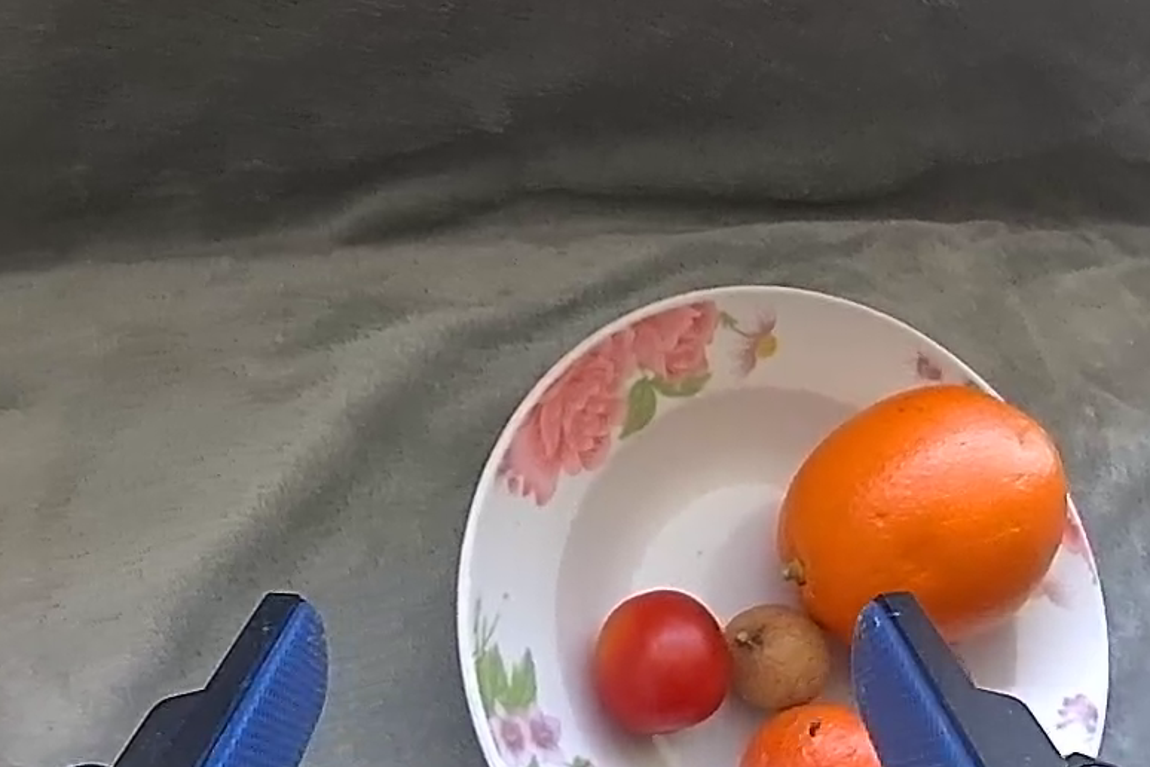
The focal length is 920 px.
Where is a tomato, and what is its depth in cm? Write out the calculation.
Pixel: (661, 656)
Edge pixels: (593, 662), (730, 662)
Span in the image = 730 - 593 = 137 px
Physical span ≈ 3.0 cm
Depth = focal length × physical span / span in the image = 920 × 3.0 / 137 = 20.1 cm
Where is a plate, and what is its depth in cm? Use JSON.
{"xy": [653, 455], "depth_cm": 23.3}
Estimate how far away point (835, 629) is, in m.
0.207
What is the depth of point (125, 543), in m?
0.199
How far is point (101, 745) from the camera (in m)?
0.176
